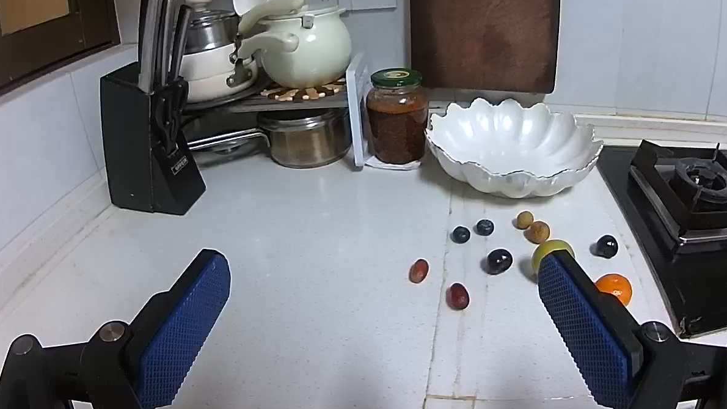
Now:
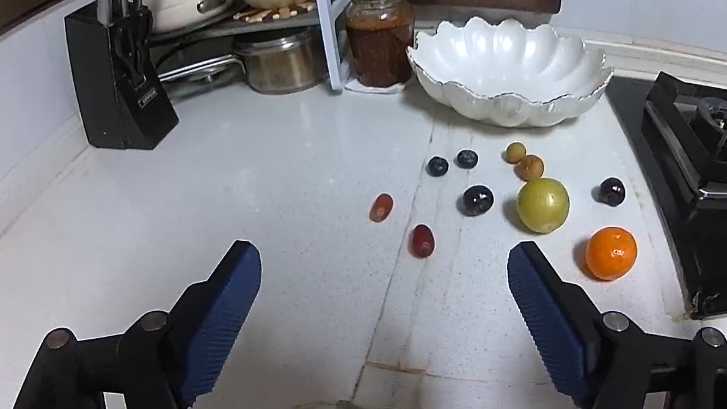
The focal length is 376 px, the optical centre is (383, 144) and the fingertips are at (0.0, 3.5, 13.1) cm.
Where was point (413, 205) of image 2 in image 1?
[444, 268]
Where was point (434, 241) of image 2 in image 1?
[468, 296]
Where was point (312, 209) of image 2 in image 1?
[355, 274]
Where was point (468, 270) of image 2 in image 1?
[497, 317]
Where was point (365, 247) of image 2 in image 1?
[408, 304]
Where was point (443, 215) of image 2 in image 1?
[470, 275]
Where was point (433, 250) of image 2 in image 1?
[468, 303]
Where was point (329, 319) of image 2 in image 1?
[388, 364]
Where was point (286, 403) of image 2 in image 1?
out of view
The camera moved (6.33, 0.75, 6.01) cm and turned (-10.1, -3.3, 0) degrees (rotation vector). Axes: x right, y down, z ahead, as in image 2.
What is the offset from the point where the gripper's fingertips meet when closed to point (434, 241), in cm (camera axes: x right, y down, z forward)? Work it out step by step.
Match in image 1: (468, 296)
Lens distortion: too large to triangulate
Depth by eye: about 30.7 cm
Right of the camera: about 4.3 cm
Down from the camera: about 8.1 cm
Offset = (right, down, depth) - fingertips = (4.3, 8.1, 30.7) - (0.0, 3.5, 13.1) = (4.3, 4.6, 17.6) cm
Would the fingertips close on that exact spot? no
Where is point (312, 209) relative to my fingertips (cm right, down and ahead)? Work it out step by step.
Match in image 1: (355, 274)
Lens distortion: small
Without the rotation = (355, 274) rotated by (10.1, 3.3, 0) degrees = (377, 203)
Parallax in x = 377 - 312 = 65 px
Pixels from centre = 377 - 383 = -6 px
Depth = (focal length * move right - pixels from centre * move ahead) / parallax = (376 * 6.33 - (-6) * 6.01) / 65 = (2380.08 - (-36.06)) / 65 = 2416.14 / 65 = 37.2 cm
Right of the camera = (x - centre x) * depth / focal length = (312 - 383) * 37.2 / 376 = -7.0 cm
Down from the camera = (y - centre y) * depth / focal length = (209 - 144) * 37.2 / 376 = 6.4 cm
Offset = (right, down, depth) - fingertips = (-7.0, 6.4, 37.2) - (0.0, 3.5, 13.1) = (-7.0, 2.9, 24.1) cm
Would the fingertips close on that exact spot? no
